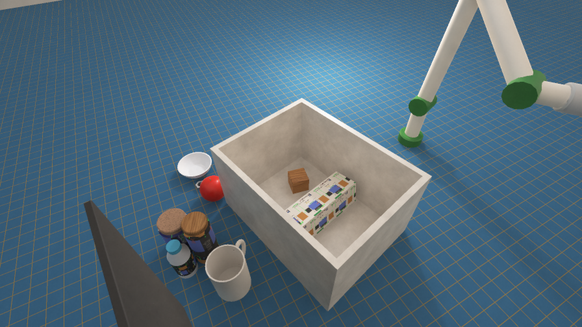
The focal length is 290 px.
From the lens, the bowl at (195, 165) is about 37.7 inches away.
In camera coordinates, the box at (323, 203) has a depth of 29.5 inches.
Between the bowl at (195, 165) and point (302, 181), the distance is 14.4 inches.
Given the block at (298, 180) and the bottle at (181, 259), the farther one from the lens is the block.
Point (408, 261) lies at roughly 28.6 inches from the camera.
